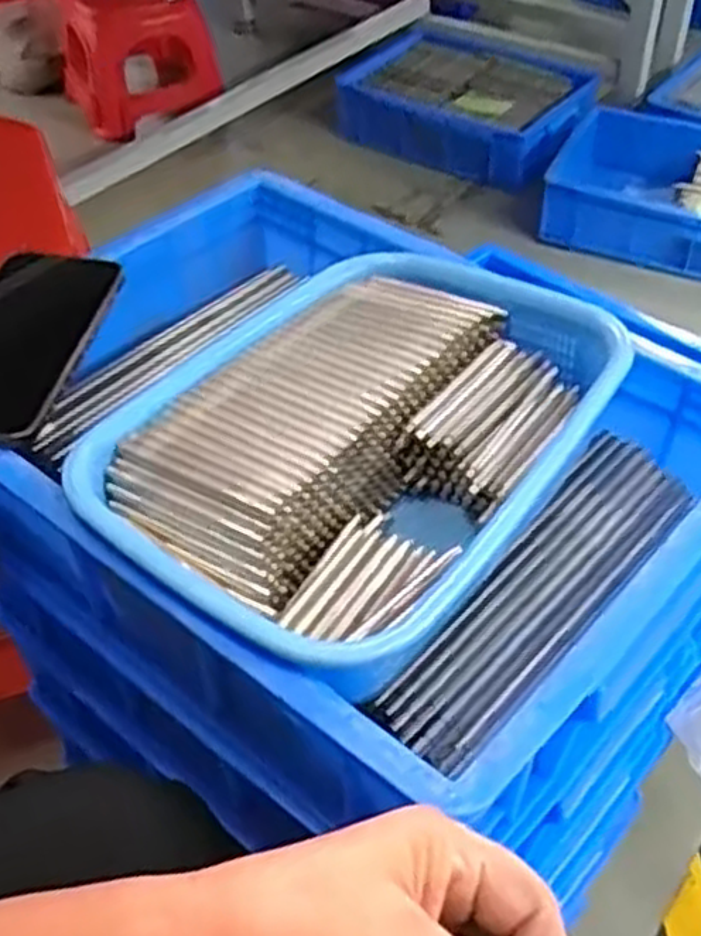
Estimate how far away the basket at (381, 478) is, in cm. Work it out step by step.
Endpoints: (478, 267), (204, 614)
Physical span ≈ 23.7 cm
Span in pixels = √((478 − 204)² + (614 − 267)²) = 442 px
Focal length ≈ 960 px
Distance = focal length × physical span ÷ span in pixels = 960 × 23.7 ÷ 442 = 51.5 cm
